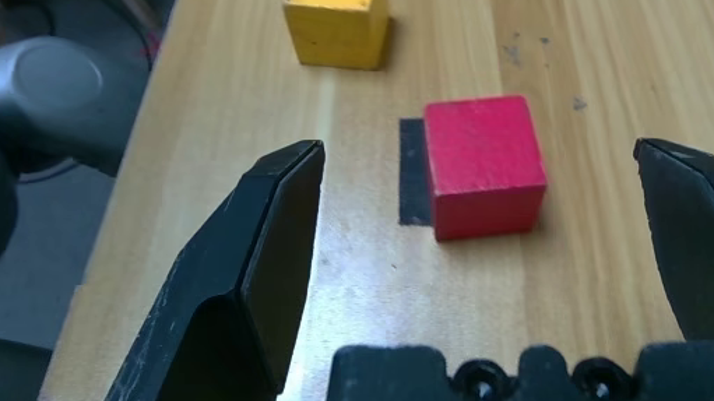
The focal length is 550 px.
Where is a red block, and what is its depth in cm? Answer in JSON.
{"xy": [484, 158], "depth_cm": 19.4}
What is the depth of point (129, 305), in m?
0.205
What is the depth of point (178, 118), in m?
0.253
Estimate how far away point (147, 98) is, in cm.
26.0
